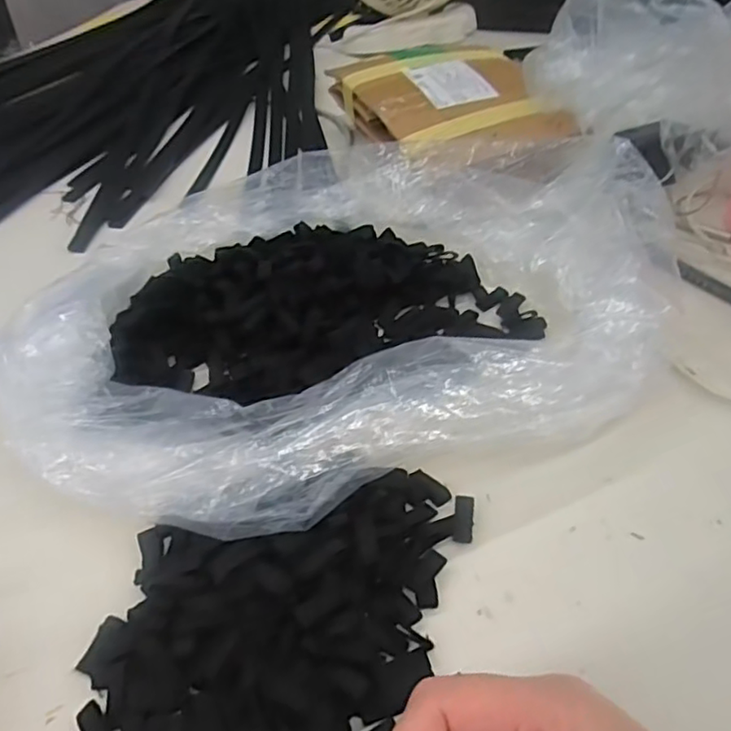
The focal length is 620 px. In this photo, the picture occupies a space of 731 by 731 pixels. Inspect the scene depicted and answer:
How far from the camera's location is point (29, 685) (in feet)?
0.893

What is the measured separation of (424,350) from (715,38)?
394mm

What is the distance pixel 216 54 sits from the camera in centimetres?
87.7

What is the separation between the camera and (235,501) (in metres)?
0.297

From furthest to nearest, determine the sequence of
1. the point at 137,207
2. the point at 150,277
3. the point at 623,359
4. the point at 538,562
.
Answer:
the point at 137,207 → the point at 150,277 → the point at 623,359 → the point at 538,562

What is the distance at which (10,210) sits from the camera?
60.7 centimetres

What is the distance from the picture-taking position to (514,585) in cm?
30.2

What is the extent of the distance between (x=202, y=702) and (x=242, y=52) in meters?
0.880

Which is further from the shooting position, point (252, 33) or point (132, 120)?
point (252, 33)

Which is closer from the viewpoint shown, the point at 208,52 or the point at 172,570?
the point at 172,570

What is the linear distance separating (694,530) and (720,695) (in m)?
0.081

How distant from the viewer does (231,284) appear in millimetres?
433

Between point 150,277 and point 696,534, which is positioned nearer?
point 696,534

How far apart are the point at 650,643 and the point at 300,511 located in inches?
6.80

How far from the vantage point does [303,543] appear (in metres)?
0.289

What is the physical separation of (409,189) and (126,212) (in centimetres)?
28.5

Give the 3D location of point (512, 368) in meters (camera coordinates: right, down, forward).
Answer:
(0.078, 0.002, 0.328)

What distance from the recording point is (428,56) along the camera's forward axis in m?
0.677

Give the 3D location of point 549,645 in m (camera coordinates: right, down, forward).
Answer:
(0.084, 0.128, 0.281)

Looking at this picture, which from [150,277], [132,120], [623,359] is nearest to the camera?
[623,359]

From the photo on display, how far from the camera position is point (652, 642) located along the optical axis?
0.926 ft

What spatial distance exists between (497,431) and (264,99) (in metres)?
0.636

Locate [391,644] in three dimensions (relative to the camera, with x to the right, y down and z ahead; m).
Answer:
(0.012, 0.126, 0.278)
